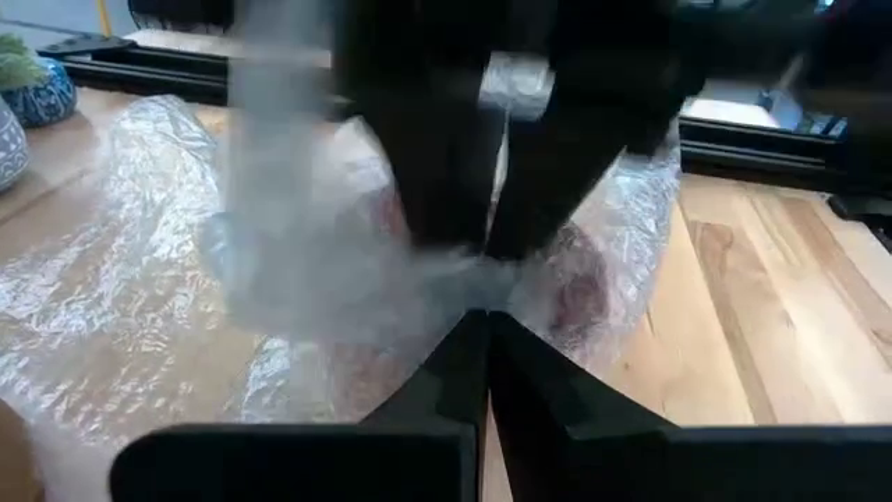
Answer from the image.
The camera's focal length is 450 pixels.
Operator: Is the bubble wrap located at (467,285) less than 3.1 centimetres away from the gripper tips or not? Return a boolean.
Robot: True
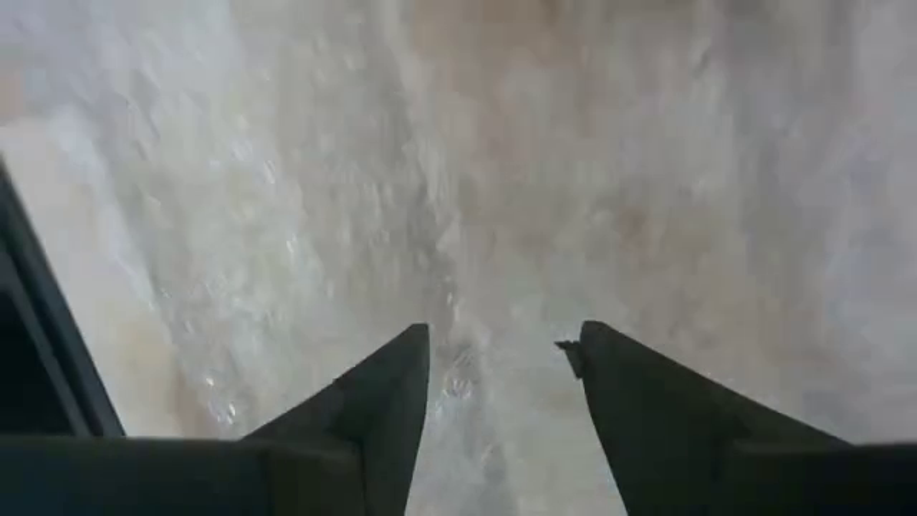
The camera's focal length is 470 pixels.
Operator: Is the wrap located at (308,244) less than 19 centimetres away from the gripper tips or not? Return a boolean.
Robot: True
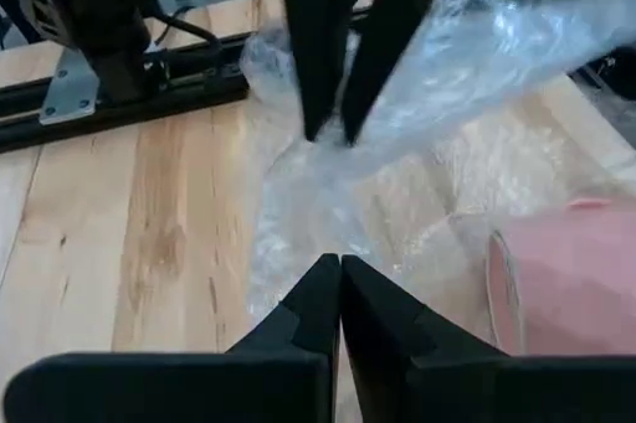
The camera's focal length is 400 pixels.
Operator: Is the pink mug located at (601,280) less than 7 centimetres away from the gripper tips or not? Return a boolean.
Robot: False
